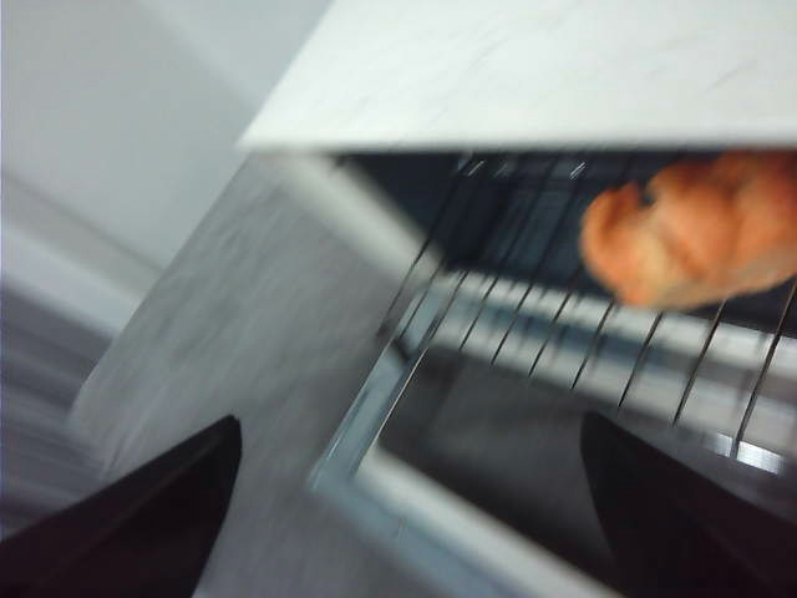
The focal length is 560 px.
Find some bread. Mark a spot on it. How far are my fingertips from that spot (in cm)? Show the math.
Where the fingertips would meet: pixel (413, 431), depth ≈ 12.3 cm
Bread: pixel (715, 237), depth ≈ 21.1 cm
Ahead = object depth - fingertip depth = 21.1 - 12.3 = 8.8 cm
Right of the fingertips ≈ 11.4 cm
Down from the fingertips ≈ -5.2 cm
Distance = sqrt(ahead^2 + right^2 + down^2) = sqrt(8.8^2 + 11.4^2 + (-5.2)^2) = 15.3 cm
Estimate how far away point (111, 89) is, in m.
1.264
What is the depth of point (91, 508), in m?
0.083
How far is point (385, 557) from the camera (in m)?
0.357
